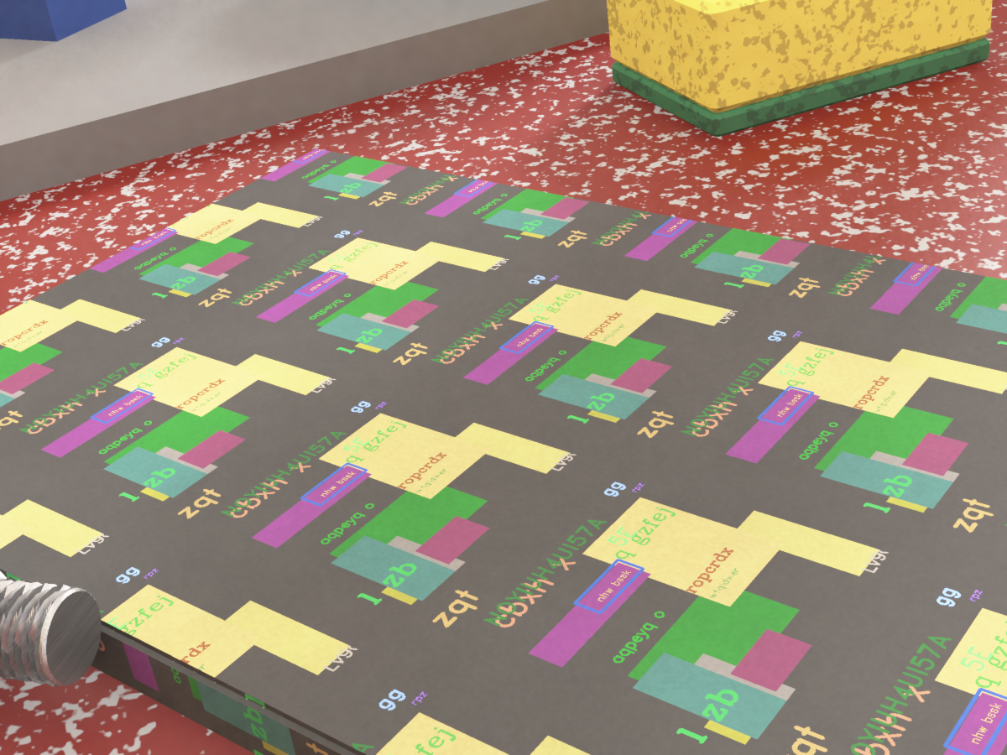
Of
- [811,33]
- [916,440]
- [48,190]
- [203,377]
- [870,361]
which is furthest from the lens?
[48,190]

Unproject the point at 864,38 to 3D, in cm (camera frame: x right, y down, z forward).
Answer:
(9.4, -8.8, 37.1)

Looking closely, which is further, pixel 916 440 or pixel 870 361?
pixel 870 361

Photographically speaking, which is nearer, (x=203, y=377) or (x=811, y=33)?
(x=203, y=377)

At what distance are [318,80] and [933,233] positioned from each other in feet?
0.620

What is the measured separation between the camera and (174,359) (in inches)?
10.77

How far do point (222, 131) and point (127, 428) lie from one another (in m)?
0.172

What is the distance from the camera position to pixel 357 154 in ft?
1.262

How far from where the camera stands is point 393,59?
42.2 cm

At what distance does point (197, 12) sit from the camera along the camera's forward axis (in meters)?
0.472

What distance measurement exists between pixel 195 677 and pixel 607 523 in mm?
63

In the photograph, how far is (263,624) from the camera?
0.663 feet

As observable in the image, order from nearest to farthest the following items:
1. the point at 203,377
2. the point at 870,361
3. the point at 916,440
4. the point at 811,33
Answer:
the point at 916,440 < the point at 870,361 < the point at 203,377 < the point at 811,33

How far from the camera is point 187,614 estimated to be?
0.676 ft

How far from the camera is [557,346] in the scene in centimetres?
26.1

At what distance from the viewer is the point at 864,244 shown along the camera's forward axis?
0.305 metres

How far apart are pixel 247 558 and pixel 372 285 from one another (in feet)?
0.292

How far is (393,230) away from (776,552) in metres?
0.140

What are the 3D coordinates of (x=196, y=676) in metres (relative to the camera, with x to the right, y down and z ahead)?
(-0.042, 0.041, 0.196)

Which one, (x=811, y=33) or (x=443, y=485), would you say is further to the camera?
(x=811, y=33)

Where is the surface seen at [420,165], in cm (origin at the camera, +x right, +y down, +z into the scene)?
(-2.2, -5.5, 37.3)

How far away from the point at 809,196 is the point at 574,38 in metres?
0.143

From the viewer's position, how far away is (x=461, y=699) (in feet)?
0.605
